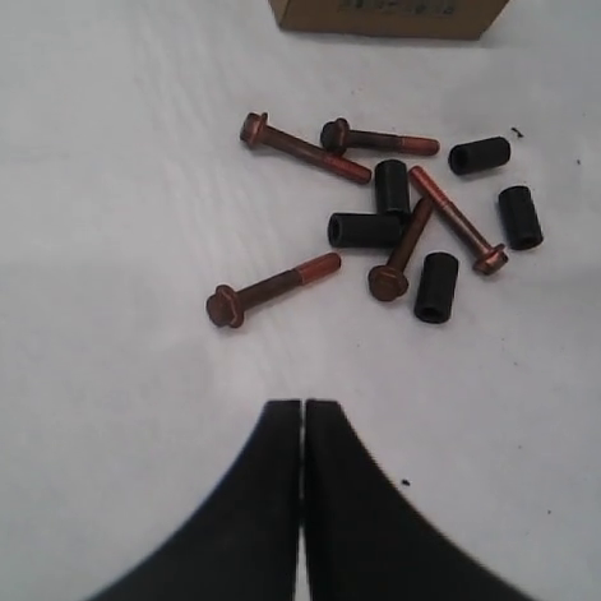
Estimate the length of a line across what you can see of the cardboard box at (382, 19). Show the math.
Actual size ≈ 14.2 cm
Opposite edges: (277, 19), (494, 19)
Apparent size = 494 - 277 = 217 px
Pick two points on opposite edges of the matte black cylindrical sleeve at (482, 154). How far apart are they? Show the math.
Actual size ≈ 3.6 cm
Opposite edges: (449, 162), (511, 149)
Apparent size = √((511 - 449)² + (162 - 149)²) = 63 px
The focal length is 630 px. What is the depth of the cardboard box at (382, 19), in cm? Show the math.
Distance = focal length · actual size / apparent size = 630 · 14.2 / 217 = 41.2 cm
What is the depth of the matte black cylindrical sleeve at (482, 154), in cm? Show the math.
Distance = focal length · actual size / apparent size = 630 · 3.6 / 63 = 36.0 cm
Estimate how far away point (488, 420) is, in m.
0.315
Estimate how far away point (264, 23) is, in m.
0.402
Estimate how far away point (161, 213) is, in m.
0.326
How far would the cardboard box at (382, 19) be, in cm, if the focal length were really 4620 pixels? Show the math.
Distance = focal length · actual size / apparent size = 4620 · 14.2 / 217 = 302.3 cm
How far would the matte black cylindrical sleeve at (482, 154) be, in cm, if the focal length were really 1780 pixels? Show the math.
Distance = focal length · actual size / apparent size = 1780 · 3.6 / 63 = 101.7 cm
